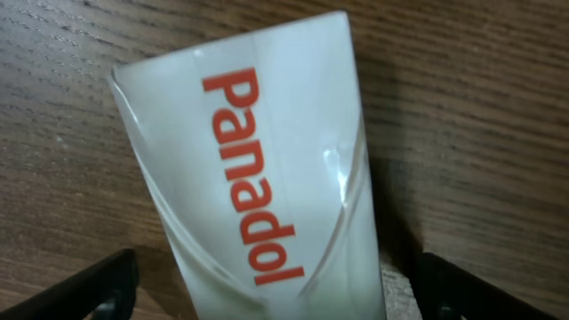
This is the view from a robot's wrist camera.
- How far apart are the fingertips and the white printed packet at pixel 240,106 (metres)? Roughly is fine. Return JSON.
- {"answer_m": 0.06}
